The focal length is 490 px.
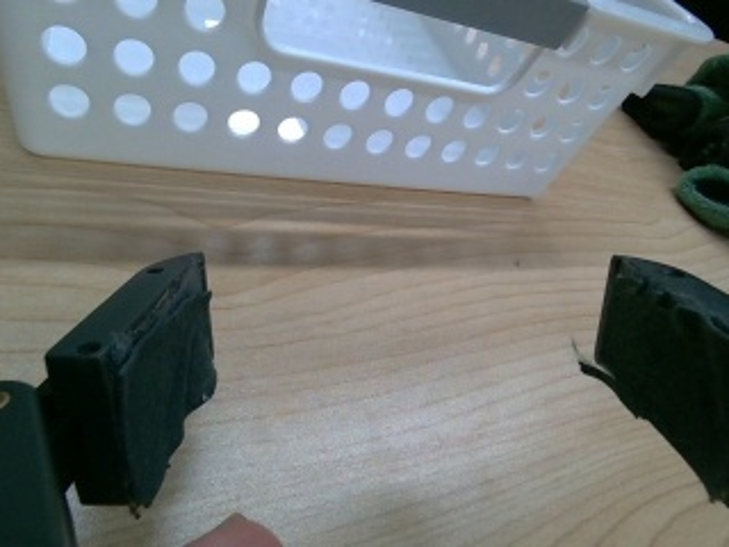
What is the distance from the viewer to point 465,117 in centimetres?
16.5

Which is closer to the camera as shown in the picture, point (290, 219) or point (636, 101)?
point (290, 219)

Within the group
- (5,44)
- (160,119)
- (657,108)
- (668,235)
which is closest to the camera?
(5,44)

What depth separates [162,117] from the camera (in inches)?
5.53

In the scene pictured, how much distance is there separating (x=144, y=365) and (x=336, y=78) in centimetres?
10.5

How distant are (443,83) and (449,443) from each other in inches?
4.16

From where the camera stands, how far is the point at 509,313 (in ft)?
0.557

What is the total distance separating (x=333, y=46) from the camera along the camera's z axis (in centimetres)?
24.2

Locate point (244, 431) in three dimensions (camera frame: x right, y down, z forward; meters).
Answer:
(-0.028, 0.037, 0.113)

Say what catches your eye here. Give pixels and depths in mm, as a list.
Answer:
- white perforated plastic basket (329, 103): 149 mm

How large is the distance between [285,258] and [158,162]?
0.051m

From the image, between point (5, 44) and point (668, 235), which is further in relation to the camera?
point (668, 235)

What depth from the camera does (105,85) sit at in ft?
0.424

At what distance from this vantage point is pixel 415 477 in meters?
0.121

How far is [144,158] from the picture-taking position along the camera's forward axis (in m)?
0.150

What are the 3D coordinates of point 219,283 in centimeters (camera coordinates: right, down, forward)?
(-4.1, 0.3, 13.7)

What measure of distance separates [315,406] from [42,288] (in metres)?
0.073

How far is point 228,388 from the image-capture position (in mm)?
119
